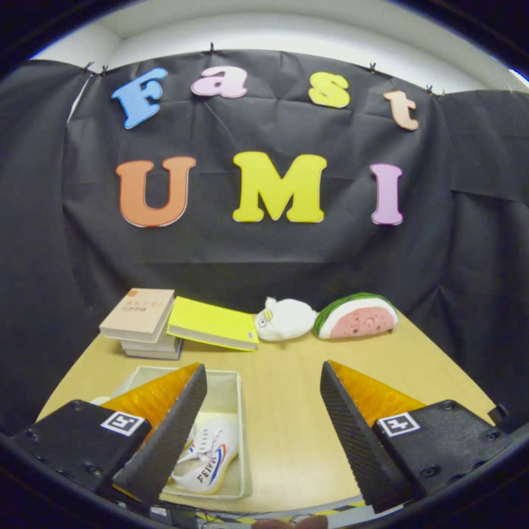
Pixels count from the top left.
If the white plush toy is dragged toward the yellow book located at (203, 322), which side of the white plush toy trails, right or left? right
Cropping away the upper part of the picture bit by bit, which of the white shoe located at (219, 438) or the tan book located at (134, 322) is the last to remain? the white shoe
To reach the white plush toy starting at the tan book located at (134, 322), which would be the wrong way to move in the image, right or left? left
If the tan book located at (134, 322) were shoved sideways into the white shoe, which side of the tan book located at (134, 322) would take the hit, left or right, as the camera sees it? right
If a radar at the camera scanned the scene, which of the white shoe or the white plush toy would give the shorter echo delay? the white shoe
